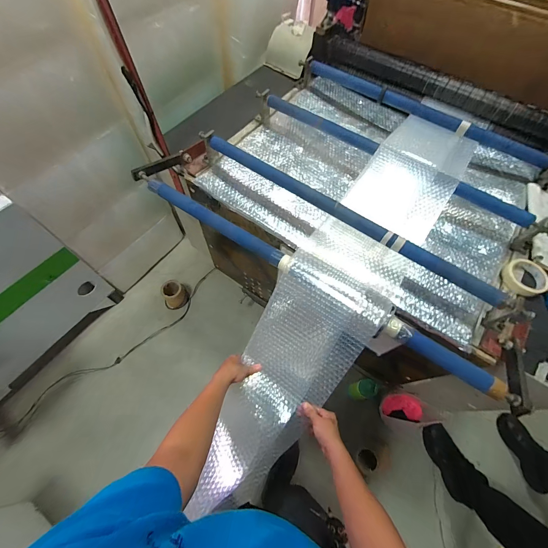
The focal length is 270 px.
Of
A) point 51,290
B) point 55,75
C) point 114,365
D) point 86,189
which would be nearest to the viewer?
point 55,75

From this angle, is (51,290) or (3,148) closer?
(3,148)

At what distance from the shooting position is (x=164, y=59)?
35.96 inches

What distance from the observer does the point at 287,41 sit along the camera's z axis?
3.444 feet

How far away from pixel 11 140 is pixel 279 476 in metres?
1.438

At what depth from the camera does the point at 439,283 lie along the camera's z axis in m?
0.671

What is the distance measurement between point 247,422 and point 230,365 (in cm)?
15.2

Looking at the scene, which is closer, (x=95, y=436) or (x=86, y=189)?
(x=86, y=189)

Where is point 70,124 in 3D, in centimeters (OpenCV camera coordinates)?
(-63.0, -46.4, 84.6)

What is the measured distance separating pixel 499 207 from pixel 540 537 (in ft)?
3.480

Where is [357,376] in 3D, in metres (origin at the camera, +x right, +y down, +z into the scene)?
(0.354, 0.431, 1.154)

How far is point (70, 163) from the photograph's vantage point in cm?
88.7

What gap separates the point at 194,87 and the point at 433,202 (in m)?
0.966

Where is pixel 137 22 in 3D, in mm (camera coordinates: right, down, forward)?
(-404, -745, 804)

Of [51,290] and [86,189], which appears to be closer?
[86,189]

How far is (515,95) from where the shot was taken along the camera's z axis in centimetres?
94.9

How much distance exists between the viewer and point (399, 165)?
739mm

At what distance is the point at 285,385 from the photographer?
2.136 ft

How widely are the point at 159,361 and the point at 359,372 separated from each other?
0.939 m

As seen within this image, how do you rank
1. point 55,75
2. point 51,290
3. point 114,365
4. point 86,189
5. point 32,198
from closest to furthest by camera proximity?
point 55,75, point 32,198, point 86,189, point 51,290, point 114,365

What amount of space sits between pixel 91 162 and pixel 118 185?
0.148 m

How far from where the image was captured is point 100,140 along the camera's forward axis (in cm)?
94.0

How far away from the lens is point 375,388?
104.6cm
